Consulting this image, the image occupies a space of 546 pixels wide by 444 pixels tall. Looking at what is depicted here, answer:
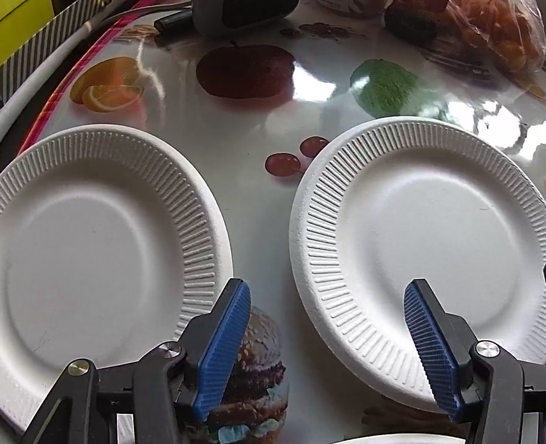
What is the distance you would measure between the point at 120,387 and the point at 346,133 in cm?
16.4

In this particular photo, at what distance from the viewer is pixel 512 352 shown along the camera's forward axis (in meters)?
0.123

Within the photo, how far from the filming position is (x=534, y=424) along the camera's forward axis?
110mm

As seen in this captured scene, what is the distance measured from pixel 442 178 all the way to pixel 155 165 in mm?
166

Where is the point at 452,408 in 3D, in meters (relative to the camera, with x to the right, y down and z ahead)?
(0.040, 0.045, 0.059)

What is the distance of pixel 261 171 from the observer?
186 mm

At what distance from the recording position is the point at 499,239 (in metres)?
0.161

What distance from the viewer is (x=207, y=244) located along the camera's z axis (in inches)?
5.72

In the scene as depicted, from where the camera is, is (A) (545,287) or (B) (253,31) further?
(B) (253,31)

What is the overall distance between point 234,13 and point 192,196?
0.579 ft

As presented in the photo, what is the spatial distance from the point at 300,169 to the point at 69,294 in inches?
5.79

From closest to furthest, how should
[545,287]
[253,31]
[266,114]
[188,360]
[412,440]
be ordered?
[188,360]
[412,440]
[545,287]
[266,114]
[253,31]

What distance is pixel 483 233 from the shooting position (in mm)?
162

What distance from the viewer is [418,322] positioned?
0.094 meters

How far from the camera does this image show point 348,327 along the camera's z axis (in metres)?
0.128

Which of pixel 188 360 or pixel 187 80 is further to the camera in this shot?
pixel 187 80

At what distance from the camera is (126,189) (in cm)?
16.3

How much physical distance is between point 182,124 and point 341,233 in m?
0.126

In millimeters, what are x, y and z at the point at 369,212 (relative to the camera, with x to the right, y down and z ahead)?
(50, -5, 164)

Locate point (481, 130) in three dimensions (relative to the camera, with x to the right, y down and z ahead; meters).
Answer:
(0.168, -0.074, 0.218)

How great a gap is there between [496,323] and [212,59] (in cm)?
27.6

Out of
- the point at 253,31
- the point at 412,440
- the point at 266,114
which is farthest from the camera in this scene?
the point at 253,31

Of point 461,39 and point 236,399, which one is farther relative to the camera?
point 461,39
